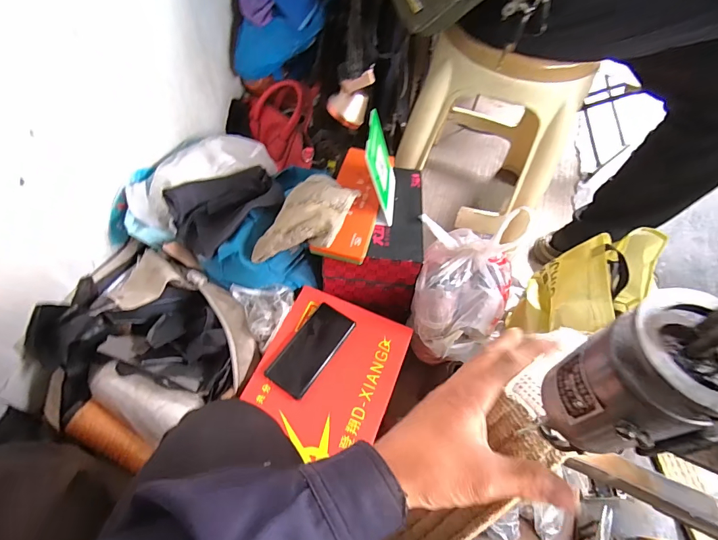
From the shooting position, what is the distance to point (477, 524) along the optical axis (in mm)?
324

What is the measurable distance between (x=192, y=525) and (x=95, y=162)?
0.583m

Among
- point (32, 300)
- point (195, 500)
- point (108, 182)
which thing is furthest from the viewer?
point (108, 182)

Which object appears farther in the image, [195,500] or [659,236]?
[659,236]

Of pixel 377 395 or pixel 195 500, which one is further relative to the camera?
pixel 377 395

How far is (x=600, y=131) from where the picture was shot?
3.582ft

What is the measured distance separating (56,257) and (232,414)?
0.453m

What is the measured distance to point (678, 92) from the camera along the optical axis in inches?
23.81

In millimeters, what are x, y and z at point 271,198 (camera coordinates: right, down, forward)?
(-147, -121, 659)

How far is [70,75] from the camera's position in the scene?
0.519 metres

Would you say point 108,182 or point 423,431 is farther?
point 108,182

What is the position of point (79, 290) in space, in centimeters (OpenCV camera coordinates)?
(-45.8, 3.3, 63.9)

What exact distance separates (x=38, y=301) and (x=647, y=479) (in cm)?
75.7

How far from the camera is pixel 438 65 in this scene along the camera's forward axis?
2.155 feet

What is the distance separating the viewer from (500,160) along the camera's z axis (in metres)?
1.062

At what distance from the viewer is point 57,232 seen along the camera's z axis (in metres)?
0.575

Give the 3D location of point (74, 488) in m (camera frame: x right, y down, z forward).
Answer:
(-0.341, 0.262, 0.468)

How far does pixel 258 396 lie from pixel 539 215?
2.646ft

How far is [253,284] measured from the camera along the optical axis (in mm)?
659

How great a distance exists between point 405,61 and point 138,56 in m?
0.454

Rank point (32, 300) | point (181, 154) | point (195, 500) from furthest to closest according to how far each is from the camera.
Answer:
point (181, 154)
point (32, 300)
point (195, 500)

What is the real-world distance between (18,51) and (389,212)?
0.522 m

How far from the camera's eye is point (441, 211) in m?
0.981
